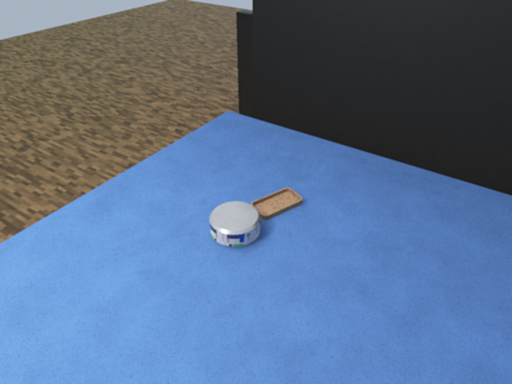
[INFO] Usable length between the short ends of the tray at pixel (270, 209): 8.6 cm
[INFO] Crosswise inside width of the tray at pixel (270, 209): 4.3 cm
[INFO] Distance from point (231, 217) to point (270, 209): 9.6 cm
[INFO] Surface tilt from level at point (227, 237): 90 degrees
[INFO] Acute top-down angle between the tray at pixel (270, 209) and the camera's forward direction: 55 degrees
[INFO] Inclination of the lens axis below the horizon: 36 degrees
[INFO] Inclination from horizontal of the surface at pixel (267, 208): 0 degrees
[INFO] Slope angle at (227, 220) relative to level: 0 degrees
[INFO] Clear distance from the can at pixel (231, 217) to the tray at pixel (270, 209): 1.2 cm
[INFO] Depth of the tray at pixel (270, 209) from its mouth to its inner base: 0.8 cm
